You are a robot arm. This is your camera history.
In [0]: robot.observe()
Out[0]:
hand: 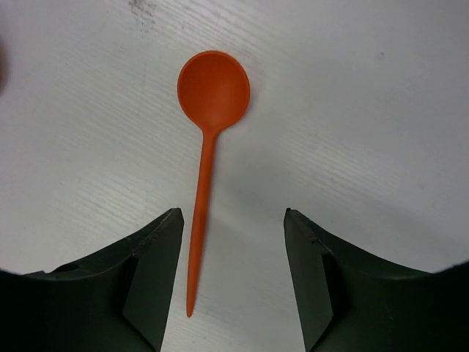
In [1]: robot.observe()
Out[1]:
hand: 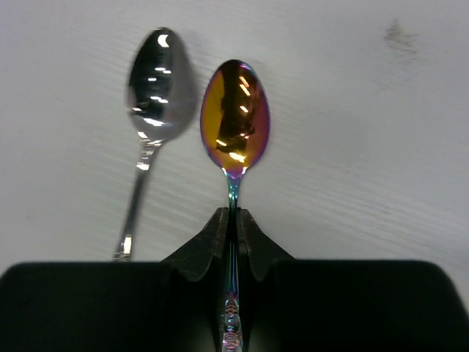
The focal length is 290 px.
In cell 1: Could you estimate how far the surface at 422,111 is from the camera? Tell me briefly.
About 147 mm.
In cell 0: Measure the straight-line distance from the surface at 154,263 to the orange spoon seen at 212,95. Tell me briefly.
Somewhere around 101 mm.
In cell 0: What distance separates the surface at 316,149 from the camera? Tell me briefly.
It's 179 mm away.
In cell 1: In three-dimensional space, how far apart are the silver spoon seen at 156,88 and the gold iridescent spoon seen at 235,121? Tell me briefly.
39 mm or so.
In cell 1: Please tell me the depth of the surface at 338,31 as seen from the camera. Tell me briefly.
Approximately 148 mm.
